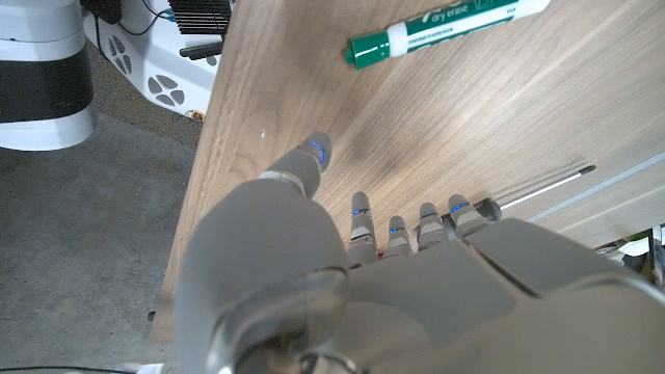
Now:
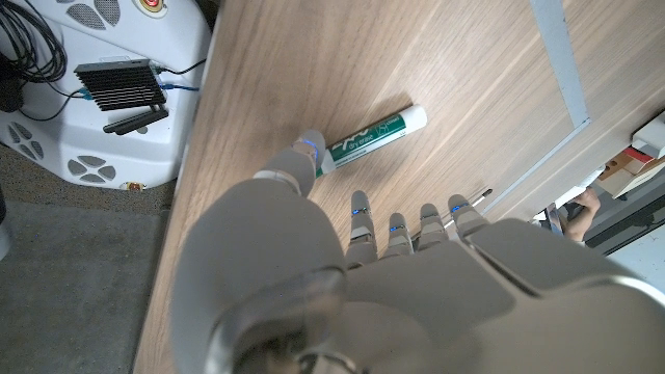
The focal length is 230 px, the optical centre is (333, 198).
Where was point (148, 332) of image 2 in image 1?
[182, 224]
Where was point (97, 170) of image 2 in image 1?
[169, 92]
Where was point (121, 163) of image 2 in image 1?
[189, 89]
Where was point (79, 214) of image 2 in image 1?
[153, 139]
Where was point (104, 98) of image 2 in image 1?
[185, 20]
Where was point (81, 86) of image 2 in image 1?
[167, 7]
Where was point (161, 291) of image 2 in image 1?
[197, 178]
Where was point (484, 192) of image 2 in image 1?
[582, 169]
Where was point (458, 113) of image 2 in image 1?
[595, 14]
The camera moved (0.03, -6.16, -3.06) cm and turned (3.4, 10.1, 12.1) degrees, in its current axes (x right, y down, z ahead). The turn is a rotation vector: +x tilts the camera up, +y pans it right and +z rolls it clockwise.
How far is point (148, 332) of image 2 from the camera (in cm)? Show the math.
In image 1: (182, 224)
Lens distortion: small, but non-square pixels can throw off triangulation
Depth ≈ 28.7 cm
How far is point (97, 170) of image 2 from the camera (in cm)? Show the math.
In image 1: (169, 92)
Lens distortion: small, but non-square pixels can throw off triangulation
Depth ≈ 63.5 cm
